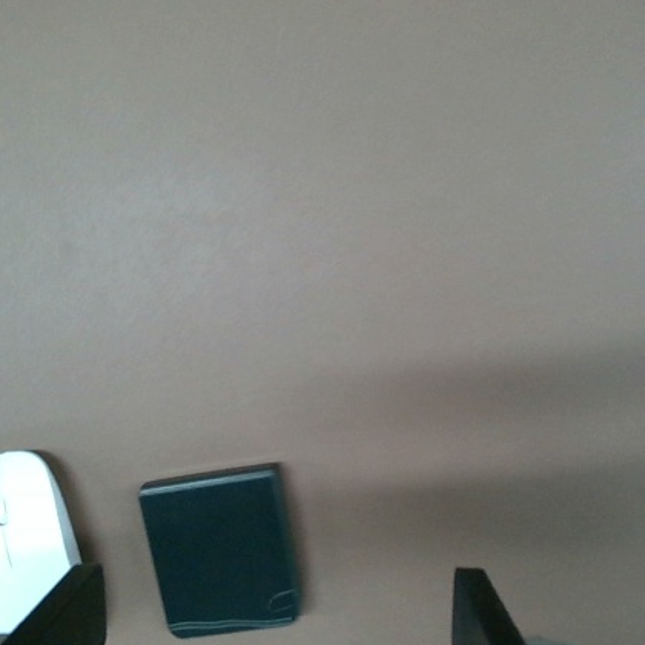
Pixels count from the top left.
Let me know the depth of the mouse at pixel (14,532).
=> It's about 0.299 m away.
Does the end effector need a leftward or rightward shift to align with the mouse at pixel (14,532)?
=> Left for the mouse at pixel (14,532).
